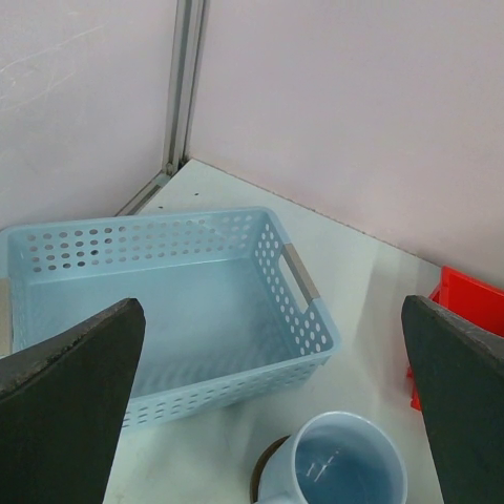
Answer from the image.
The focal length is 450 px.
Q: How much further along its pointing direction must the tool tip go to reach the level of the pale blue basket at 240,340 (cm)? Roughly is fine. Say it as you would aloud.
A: Eighteen centimetres
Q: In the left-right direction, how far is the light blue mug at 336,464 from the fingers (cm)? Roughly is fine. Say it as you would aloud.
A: Six centimetres right
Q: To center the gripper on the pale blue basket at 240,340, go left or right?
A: Left
